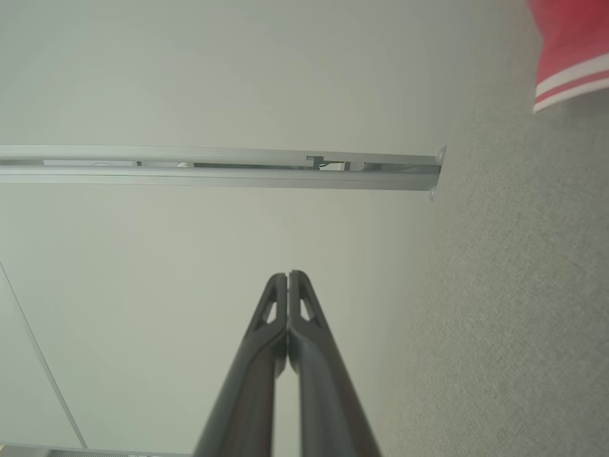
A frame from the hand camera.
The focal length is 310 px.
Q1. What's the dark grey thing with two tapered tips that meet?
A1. A robot gripper

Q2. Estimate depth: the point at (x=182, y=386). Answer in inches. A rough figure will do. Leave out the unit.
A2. 35

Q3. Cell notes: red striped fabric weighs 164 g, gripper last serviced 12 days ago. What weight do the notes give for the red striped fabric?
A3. The notes put the red striped fabric at 164 g.

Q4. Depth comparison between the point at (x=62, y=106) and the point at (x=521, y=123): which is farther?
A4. point at (x=62, y=106)

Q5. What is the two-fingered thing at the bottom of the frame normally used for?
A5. Gripping and picking things up

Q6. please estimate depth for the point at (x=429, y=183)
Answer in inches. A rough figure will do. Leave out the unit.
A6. 26

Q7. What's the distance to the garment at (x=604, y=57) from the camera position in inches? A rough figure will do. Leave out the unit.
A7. 5

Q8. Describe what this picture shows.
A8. A closed grey two-finger gripper points at a plain grey speckled surface beside pale white panels with a metal-framed gap, with a red piece of fabric with white stripes at the top right.

